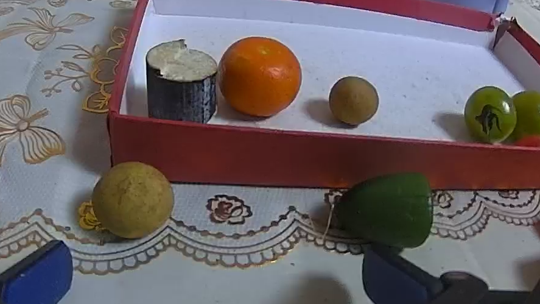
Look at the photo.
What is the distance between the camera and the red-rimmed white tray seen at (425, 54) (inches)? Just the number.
12.9
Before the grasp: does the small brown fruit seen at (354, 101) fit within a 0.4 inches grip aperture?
No
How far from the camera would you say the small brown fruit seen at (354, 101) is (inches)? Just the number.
8.9
